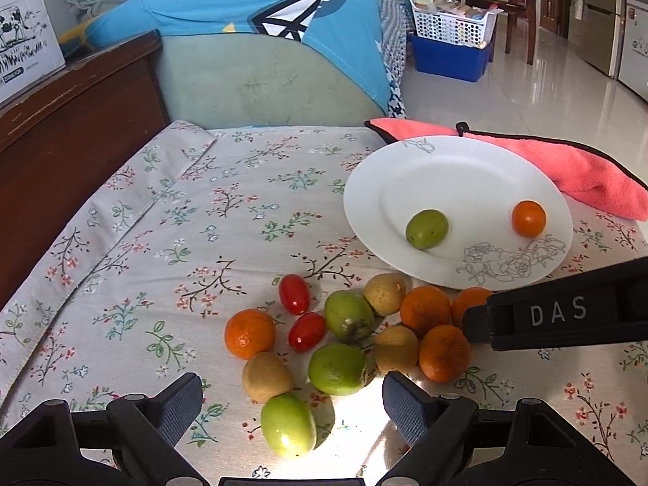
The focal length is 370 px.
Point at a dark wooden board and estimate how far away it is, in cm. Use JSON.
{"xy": [21, 156], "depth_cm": 25.5}
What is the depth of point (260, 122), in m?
0.477
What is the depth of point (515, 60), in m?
1.723
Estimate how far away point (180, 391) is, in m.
0.123
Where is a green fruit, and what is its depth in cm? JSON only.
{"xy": [288, 425], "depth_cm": 17.3}
